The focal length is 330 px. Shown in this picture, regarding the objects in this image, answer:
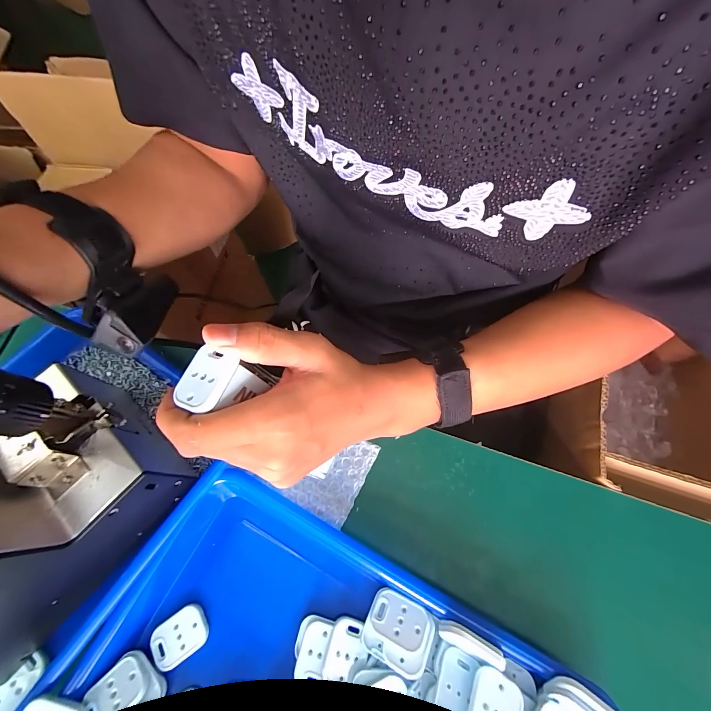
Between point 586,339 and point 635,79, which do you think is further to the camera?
point 586,339

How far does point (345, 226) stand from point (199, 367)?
18.4cm

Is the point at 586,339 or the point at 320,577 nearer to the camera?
the point at 586,339

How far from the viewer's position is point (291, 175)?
0.274 metres

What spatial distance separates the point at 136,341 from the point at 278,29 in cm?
19.1

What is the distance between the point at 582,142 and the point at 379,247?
174 millimetres

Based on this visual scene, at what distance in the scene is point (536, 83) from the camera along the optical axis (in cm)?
12.8

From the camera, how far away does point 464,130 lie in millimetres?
149

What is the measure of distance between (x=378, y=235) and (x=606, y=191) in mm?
168

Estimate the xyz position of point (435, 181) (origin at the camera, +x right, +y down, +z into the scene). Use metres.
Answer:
(0.043, -0.093, 0.177)

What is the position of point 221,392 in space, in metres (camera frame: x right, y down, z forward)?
(-0.070, 0.019, 0.174)

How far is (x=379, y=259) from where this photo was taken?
0.305 m

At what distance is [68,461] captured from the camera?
8.45 inches

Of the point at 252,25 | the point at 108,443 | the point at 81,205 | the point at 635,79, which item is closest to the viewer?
the point at 635,79

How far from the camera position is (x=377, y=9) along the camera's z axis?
0.125 m

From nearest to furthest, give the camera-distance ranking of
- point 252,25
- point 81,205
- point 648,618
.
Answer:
1. point 252,25
2. point 81,205
3. point 648,618

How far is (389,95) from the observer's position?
0.149 meters

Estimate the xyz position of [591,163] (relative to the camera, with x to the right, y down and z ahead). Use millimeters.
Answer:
(103, -84, 145)

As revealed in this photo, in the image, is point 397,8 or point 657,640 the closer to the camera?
point 397,8

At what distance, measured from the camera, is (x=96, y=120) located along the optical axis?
2.605 ft

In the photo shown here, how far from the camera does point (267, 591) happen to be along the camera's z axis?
261 mm

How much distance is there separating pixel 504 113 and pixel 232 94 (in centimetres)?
18.9

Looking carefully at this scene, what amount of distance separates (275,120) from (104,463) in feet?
0.860
